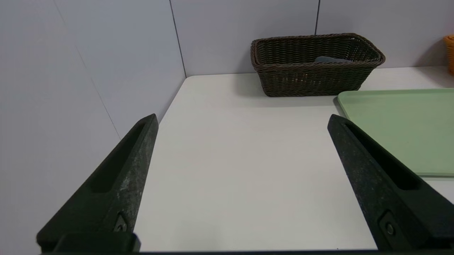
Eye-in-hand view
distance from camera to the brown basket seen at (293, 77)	53.4 cm
